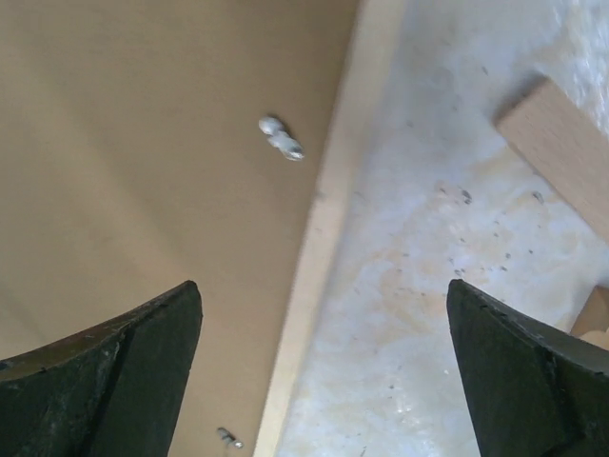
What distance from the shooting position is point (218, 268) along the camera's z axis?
0.812ft

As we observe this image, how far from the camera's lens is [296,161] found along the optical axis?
0.660ft

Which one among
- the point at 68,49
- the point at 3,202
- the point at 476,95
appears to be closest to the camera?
the point at 476,95

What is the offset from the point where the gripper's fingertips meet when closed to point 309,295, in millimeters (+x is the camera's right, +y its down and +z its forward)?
(-4, 17, 87)

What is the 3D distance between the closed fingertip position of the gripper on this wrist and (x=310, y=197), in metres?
0.069

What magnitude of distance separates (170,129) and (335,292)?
0.122 m

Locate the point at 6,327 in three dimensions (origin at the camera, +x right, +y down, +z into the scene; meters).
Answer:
(-0.240, 0.079, 0.346)

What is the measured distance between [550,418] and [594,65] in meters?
0.135

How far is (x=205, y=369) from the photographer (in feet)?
0.965

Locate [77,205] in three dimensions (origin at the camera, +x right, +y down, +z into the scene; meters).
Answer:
(-0.138, -0.014, 0.260)

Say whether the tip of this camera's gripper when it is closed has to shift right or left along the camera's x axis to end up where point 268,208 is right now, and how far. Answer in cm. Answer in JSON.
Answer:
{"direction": "left", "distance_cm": 2.6}

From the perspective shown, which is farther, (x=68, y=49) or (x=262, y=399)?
(x=262, y=399)

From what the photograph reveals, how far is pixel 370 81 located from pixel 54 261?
244 mm

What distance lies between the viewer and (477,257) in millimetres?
193

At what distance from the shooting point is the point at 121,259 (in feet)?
0.885

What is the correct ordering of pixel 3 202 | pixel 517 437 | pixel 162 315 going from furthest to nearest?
pixel 3 202 → pixel 162 315 → pixel 517 437

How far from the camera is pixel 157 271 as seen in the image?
10.41 inches

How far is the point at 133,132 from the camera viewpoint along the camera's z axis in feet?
0.732

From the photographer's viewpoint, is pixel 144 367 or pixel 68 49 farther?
pixel 68 49

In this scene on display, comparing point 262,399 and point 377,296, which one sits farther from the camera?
point 262,399

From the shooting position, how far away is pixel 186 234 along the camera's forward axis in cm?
24.3

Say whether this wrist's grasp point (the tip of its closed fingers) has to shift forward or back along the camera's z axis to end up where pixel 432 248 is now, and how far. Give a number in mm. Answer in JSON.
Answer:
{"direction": "forward", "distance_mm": 50}

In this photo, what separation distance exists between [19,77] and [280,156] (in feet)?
0.495

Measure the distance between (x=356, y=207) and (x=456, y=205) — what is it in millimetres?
47

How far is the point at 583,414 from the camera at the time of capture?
0.214ft

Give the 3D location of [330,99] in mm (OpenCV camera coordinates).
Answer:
(12, -57, 183)

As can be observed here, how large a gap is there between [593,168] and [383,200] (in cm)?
8.7
